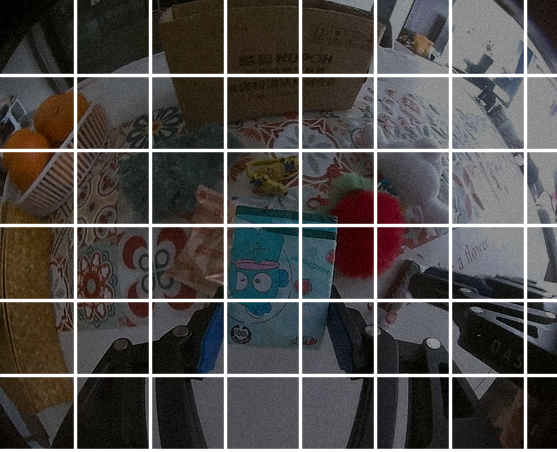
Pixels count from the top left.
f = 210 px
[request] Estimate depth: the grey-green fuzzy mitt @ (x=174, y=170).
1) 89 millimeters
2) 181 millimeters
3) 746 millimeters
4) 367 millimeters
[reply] 2
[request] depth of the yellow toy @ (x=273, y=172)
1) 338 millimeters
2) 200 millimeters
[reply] 2
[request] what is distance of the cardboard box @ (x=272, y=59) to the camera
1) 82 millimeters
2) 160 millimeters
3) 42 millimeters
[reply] 2
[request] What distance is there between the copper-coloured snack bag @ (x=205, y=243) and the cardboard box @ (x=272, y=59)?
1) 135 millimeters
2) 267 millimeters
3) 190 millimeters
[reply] 3
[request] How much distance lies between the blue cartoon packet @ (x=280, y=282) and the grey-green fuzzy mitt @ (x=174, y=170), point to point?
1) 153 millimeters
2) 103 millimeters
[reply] 1
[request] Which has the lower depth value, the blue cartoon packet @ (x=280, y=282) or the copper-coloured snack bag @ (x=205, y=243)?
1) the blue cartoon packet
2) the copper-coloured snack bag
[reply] 1
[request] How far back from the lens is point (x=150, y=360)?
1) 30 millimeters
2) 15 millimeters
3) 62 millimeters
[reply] 3
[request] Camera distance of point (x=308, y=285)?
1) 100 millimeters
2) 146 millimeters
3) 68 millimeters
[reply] 1
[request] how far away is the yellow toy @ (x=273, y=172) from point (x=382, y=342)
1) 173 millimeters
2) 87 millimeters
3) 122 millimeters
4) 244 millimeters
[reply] 1
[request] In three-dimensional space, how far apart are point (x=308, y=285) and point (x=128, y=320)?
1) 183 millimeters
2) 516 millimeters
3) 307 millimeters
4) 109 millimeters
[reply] 1
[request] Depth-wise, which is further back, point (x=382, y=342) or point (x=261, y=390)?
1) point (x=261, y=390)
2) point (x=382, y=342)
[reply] 1
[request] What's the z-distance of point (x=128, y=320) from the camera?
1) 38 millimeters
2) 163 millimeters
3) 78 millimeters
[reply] 2
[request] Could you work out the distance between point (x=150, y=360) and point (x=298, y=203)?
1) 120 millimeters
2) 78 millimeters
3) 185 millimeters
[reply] 3
